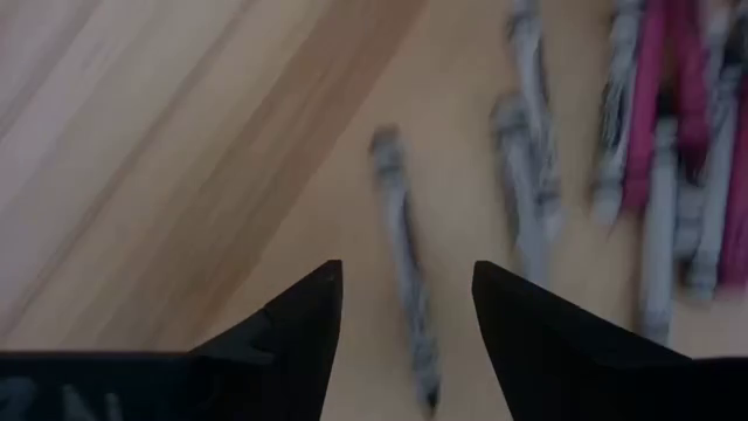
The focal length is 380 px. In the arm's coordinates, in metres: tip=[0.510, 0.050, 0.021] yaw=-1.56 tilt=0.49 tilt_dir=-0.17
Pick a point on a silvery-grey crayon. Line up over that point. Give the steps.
Silvery-grey crayon: pixel (403, 281)
Going straight down, the gripper lands at: (403, 278)
Offset right in the image ~ 0.000 m
Offset up in the image ~ -0.001 m
Image right, in the arm's axes = (cos(yaw), sin(yaw)) = (cos(-1.56), sin(-1.56)) = (0.011, -1.000)
Image up, in the arm's axes = (-sin(yaw), cos(yaw)) = (1.000, 0.011)
Move = offset right * image right + offset up * image up = 0.000 * (0.011, -1.000) + (-0.001) * (1.000, 0.011) = (-0.001, 0.000) m
Goal = tip + move = (0.510, 0.050) + (-0.001, 0.000) = (0.509, 0.050) m
Length of the move = sqrt((-0.001)**2 + 0.000**2) = 0.001 m
Lined up before moving (within 0.02 m)? 0.001 < 0.02, so yes
